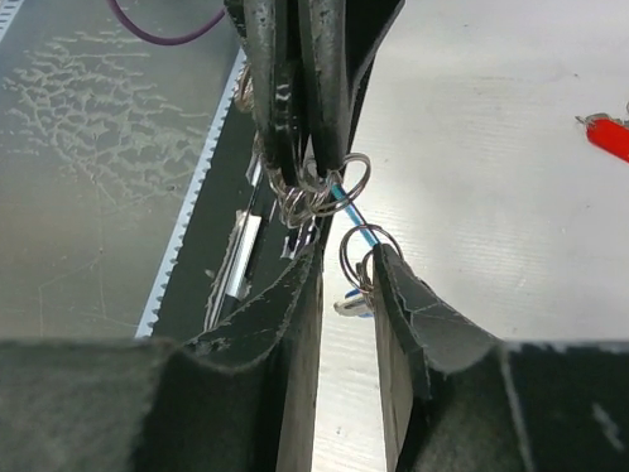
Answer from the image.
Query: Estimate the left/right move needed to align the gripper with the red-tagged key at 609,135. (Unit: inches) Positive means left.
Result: -7.7
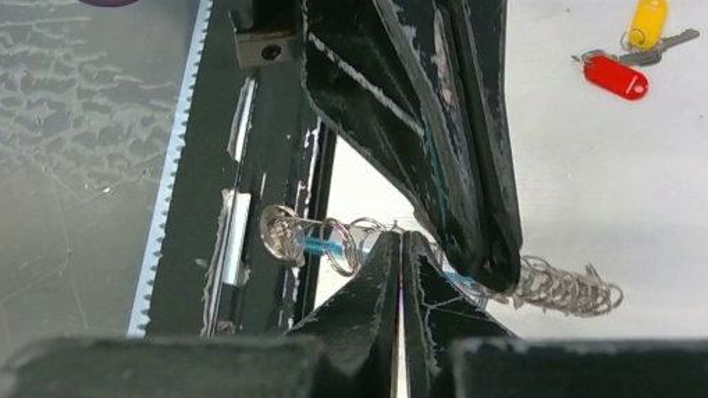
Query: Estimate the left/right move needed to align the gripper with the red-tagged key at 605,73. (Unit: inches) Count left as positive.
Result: -5.8
